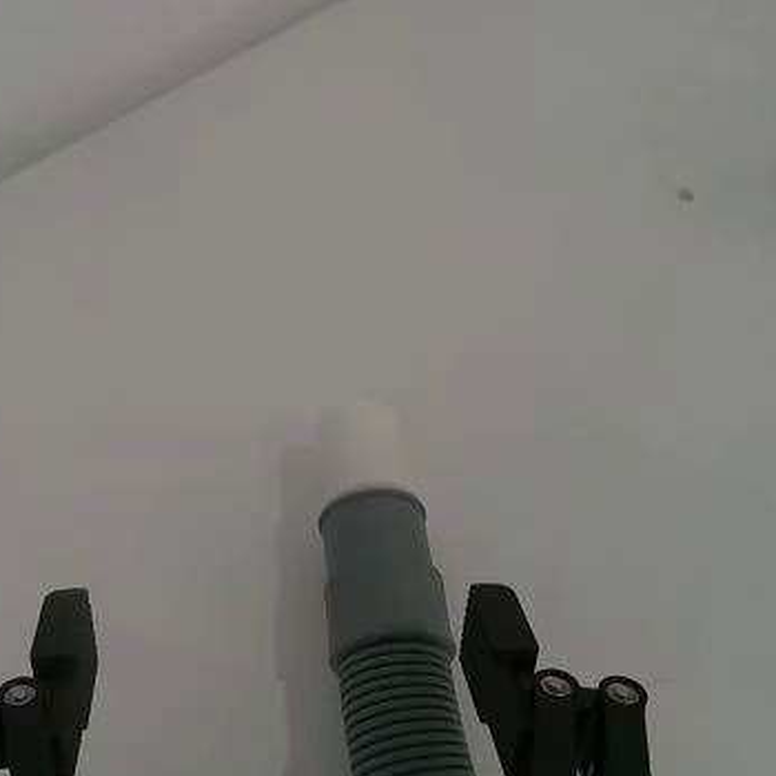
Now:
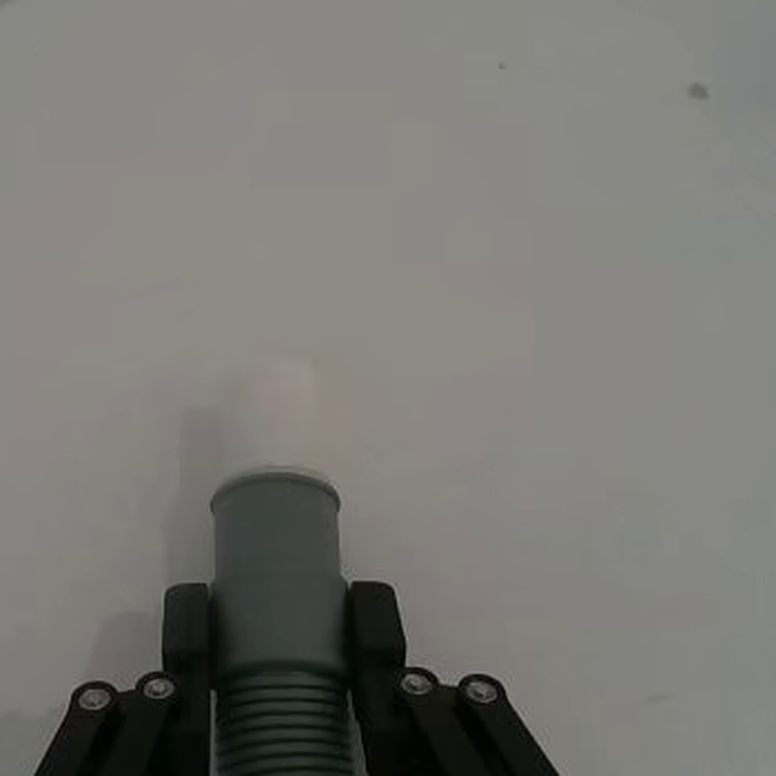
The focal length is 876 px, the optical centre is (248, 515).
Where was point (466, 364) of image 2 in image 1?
[491, 413]
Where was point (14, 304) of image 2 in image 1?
[110, 365]
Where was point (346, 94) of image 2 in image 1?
[389, 197]
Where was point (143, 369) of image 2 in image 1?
[219, 417]
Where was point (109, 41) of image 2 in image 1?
[189, 154]
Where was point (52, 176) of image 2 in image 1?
[141, 262]
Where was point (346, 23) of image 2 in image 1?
[388, 140]
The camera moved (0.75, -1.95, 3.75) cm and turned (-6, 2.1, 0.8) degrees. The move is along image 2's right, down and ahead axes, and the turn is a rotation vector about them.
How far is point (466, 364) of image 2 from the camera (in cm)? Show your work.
Same point in image 1: (491, 413)
Lens distortion: small
With the camera's turn undone = (491, 413) rotated by (6, -2.1, -0.8) degrees = (459, 317)
Shift in y = 317 - 364 = -47 px
Pixels from centre = 317 - 515 = -198 px
Depth = (focal length * move down - pixels from centre * move ahead) / shift = (876 * (-1.95) - (-198) * 3.75) / (-47) = (-1708.2 - (-742.5)) / (-47) = -965.7 / (-47) = 20.5 cm
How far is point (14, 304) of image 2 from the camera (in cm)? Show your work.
Same point in image 1: (110, 365)
Lens distortion: small
With the camera's turn undone = (110, 365) rotated by (6, -2.1, -0.8) degrees = (70, 269)
Shift in x = 70 - 14 = 56 px
Pixels from centre = 70 - 248 = -178 px
Depth = (focal length * move right - pixels from centre * move ahead) / shift = (876 * 0.75 - (-178) * 3.75) / 56 = (657 - (-667.5)) / 56 = 1324.5 / 56 = 23.7 cm
